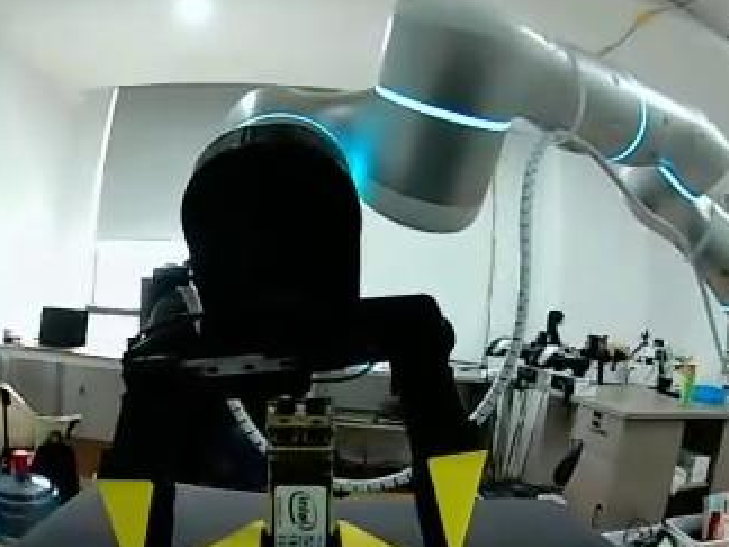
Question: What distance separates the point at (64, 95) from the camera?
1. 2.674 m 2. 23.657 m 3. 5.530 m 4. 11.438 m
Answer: 1

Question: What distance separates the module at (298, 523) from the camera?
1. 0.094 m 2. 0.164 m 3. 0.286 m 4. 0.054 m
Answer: 1

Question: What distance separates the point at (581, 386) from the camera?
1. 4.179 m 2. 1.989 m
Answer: 2

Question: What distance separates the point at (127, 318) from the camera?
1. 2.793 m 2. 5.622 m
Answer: 1

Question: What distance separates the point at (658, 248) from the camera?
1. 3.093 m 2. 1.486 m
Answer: 1

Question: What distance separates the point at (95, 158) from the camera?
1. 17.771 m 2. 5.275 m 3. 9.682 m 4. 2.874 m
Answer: 4

